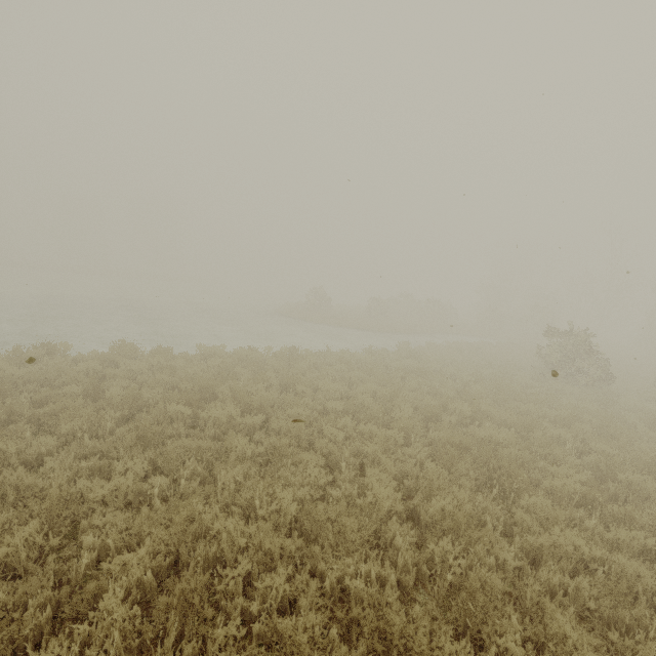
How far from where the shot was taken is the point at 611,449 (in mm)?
7914

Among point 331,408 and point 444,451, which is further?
point 331,408

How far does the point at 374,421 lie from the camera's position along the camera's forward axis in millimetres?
8477

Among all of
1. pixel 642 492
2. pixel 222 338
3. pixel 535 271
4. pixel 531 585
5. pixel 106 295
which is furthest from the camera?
pixel 535 271

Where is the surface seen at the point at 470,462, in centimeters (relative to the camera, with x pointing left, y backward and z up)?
(-307, -705, -290)

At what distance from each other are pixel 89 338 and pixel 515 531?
16972 millimetres

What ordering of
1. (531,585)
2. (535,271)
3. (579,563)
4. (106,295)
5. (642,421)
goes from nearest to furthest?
1. (531,585)
2. (579,563)
3. (642,421)
4. (106,295)
5. (535,271)

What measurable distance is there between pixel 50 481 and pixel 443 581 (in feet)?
19.0

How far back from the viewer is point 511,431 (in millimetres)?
8555

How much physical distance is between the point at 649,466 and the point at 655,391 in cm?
922

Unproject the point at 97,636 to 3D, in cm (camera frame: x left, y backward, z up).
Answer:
(219, -312, -293)

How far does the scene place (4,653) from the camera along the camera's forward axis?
9.70 ft

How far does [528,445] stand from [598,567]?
3131 millimetres

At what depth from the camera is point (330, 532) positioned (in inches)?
167

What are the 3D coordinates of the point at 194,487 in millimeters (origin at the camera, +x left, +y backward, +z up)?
(2136, -5238, -2545)

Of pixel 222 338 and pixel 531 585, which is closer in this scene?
pixel 531 585

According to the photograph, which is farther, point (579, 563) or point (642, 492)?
point (642, 492)

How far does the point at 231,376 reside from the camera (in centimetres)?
1020

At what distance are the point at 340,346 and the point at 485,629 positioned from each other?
54.0ft

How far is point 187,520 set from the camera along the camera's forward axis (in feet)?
13.9
